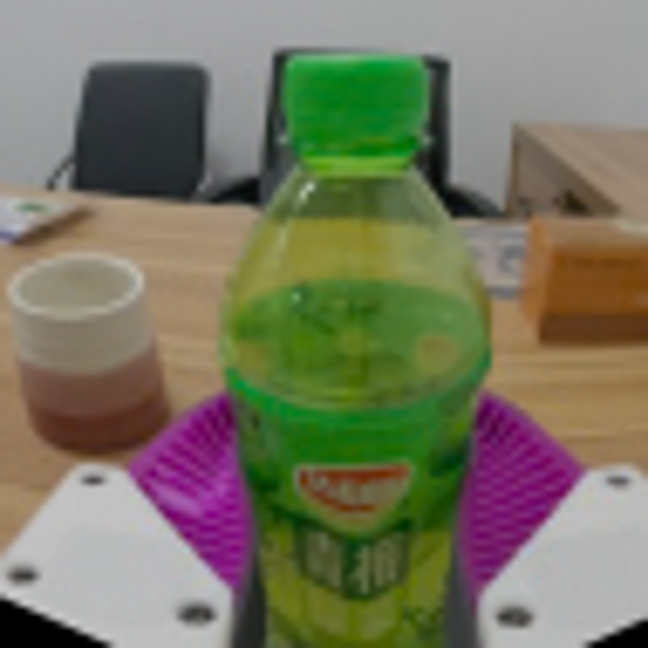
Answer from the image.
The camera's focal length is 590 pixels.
the cardboard box at <617, 276> depth (from camera)	0.38 m
camera-to-green plastic bottle at <358, 344> distance	0.10 m
depth to the pale cup at <92, 337>	0.26 m
pixel <153, 112> vs pixel <555, 521> farther	pixel <153, 112>
